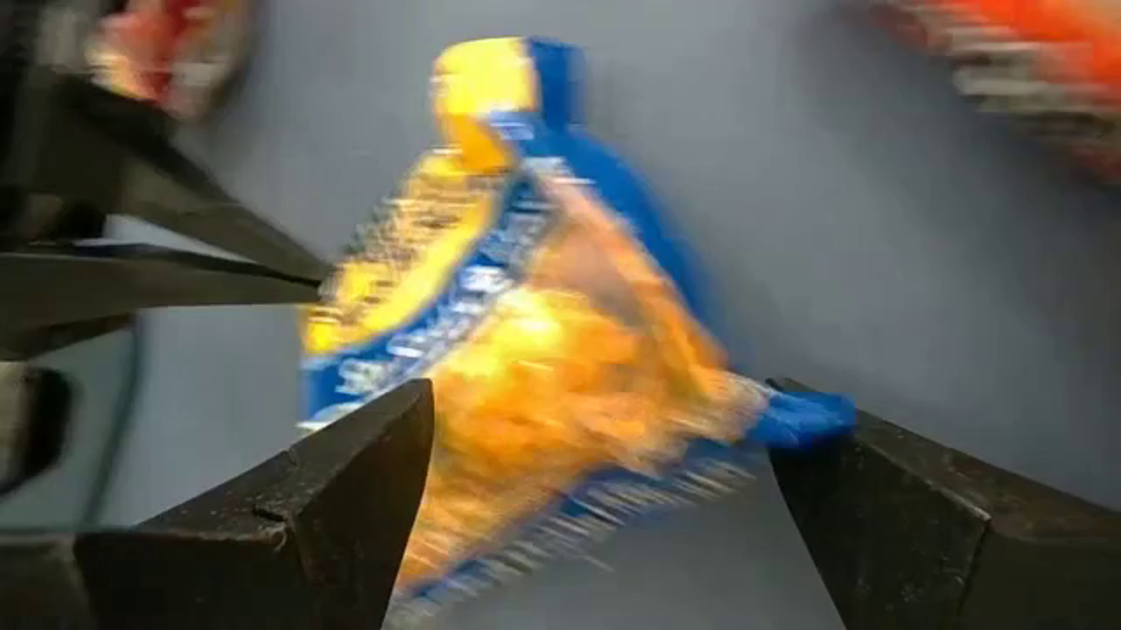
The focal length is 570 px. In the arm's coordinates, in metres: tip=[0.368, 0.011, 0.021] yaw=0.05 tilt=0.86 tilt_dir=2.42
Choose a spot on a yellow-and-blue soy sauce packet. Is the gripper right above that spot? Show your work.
Yellow-and-blue soy sauce packet: pixel (512, 289)
Where the gripper would land: (612, 408)
Gap right in the picture ≈ -0.013 m
Gap up in the picture ≈ 0.023 m
Picture right, in the arm's axes = (cos(yaw), sin(yaw)) = (cos(0.05), sin(0.05)) = (0.999, 0.050)
Picture up, in the arm's axes = (-sin(yaw), cos(yaw)) = (-0.050, 0.999)
Move = gap right · picture right + gap up · picture up = -0.013 · (0.999, 0.050) + 0.023 · (-0.050, 0.999) = (-0.014, 0.022) m
Target = tip + move = (0.368, 0.011) + (-0.014, 0.022) = (0.354, 0.033) m
Length of the move = √((-0.014)² + 0.022²) = 0.026 m
Lined up (within 0.02 m)? 0.026 ≥ 0.02, so no
